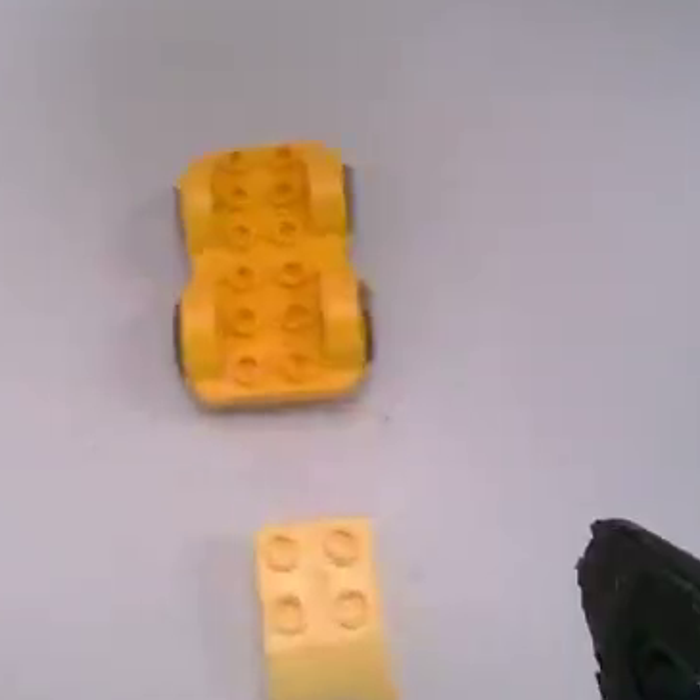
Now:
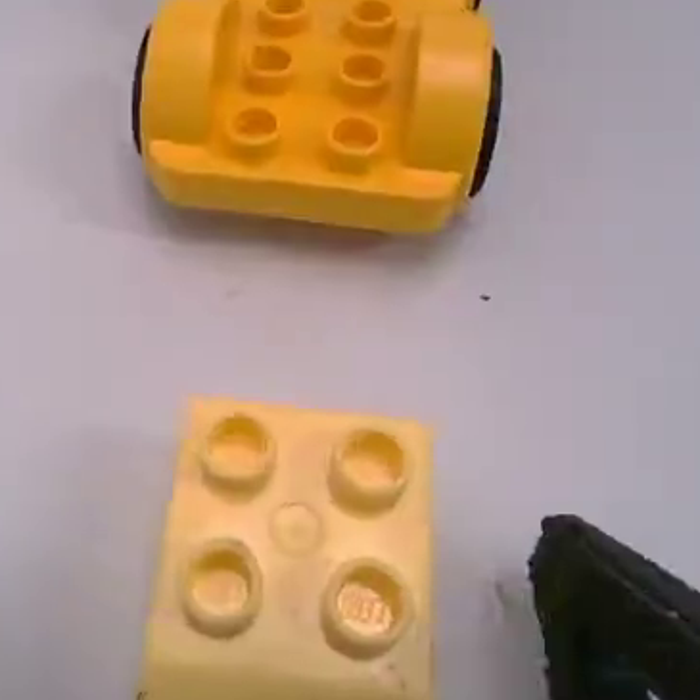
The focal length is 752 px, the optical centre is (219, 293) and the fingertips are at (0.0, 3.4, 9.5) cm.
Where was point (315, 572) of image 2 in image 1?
[327, 598]
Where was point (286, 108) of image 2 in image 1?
[259, 347]
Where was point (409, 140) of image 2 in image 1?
[326, 354]
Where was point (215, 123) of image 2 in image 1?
[227, 367]
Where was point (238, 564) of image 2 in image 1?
[293, 603]
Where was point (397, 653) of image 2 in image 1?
[367, 624]
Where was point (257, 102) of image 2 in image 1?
[244, 348]
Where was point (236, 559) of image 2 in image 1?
[292, 600]
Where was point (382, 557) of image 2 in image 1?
[353, 585]
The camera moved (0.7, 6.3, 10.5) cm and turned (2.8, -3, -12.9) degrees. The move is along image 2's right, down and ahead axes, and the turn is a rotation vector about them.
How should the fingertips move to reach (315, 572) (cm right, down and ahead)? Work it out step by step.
Same point in image 1: (327, 598)
Lens distortion: small
Without the rotation = (327, 598) rotated by (-2.8, 3, 12.9) degrees = (293, 665)
Disparity in y = 665 - 572 = 93 px
Pixels from centre = 665 - 293 = 372 px
Depth = (focal length * move down - pixels from centre * move ahead) / disparity = (752 * 6.3 - 372 * 10.5) / 93 = (4737.6 - 3906) / 93 = 831.6 / 93 = 8.9 cm
Right of the camera = (x - centre x) * depth / focal length = (315 - 219) * 8.9 / 752 = 1.1 cm
Down from the camera = (y - centre y) * depth / focal length = (572 - 293) * 8.9 / 752 = 3.3 cm
Offset = (right, down, depth) - fingertips = (1.1, 3.3, 8.9) - (0.0, 3.4, 9.5) = (1.1, -0.1, -0.6) cm
Between the fingers? yes
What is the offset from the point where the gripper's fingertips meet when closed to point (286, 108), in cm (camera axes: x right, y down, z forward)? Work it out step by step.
Same point in image 1: (259, 347)
Lens distortion: small
Without the rotation = (259, 347) rotated by (-2.8, 3, 12.9) degrees = (281, 396)
Disparity in y = 396 - 108 = 288 px
Pixels from centre = 396 - 293 = 103 px
Depth = (focal length * move down - pixels from centre * move ahead) / disparity = (752 * 6.3 - 103 * 10.5) / 288 = (4737.6 - 1081.5) / 288 = 3656.1 / 288 = 12.7 cm
Right of the camera = (x - centre x) * depth / focal length = (286 - 219) * 12.7 / 752 = 1.1 cm
Down from the camera = (y - centre y) * depth / focal length = (108 - 293) * 12.7 / 752 = -3.1 cm
Offset = (right, down, depth) - fingertips = (1.1, -3.1, 12.7) - (0.0, 3.4, 9.5) = (1.1, -6.5, 3.2) cm
Between the fingers? no
